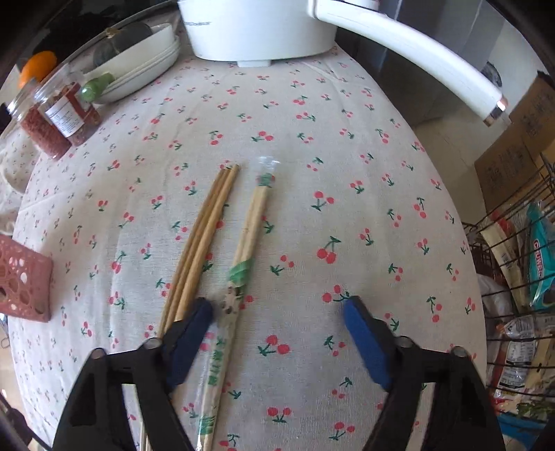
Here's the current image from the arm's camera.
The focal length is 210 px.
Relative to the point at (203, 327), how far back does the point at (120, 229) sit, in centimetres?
3.5 cm
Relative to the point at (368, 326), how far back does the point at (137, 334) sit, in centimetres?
2.7 cm
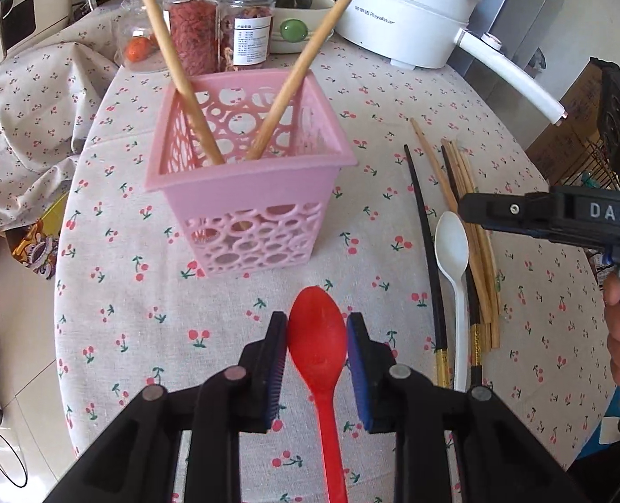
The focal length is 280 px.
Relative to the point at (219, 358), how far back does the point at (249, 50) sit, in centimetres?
7.7 cm
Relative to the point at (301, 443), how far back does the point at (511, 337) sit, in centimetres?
4.7 cm
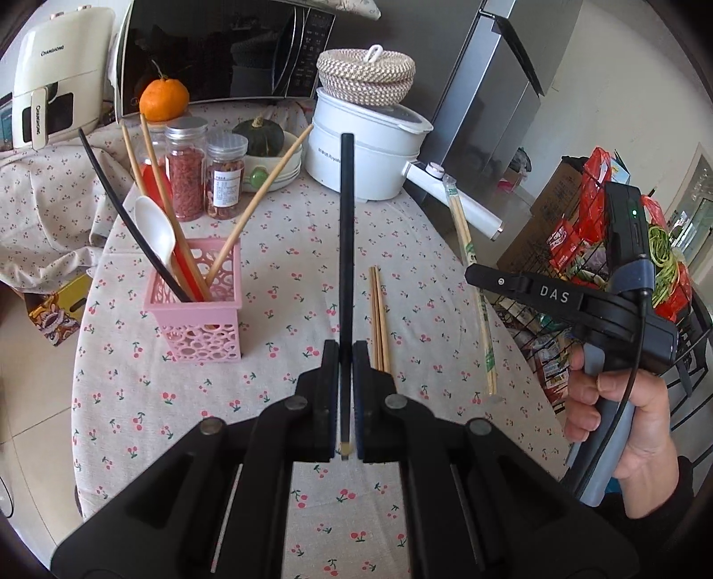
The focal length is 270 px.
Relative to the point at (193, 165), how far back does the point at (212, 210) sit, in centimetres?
6.8 cm
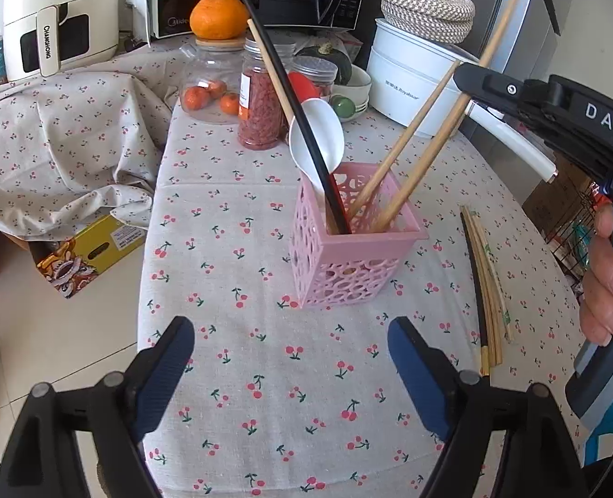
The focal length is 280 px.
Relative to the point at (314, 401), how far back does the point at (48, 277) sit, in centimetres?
18.9 cm
